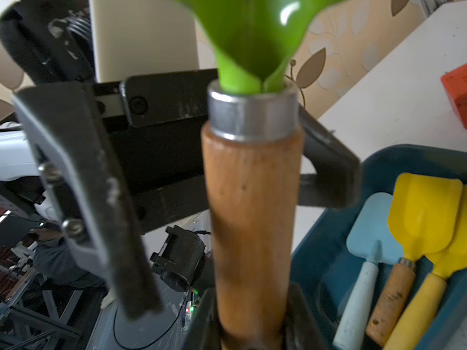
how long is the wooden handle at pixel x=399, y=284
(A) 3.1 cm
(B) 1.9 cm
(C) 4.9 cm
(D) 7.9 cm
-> (D) 7.9 cm
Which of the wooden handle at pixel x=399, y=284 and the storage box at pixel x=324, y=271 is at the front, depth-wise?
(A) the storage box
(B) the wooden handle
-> (B) the wooden handle
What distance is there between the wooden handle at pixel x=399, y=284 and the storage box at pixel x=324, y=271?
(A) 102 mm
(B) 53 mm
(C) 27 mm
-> (A) 102 mm
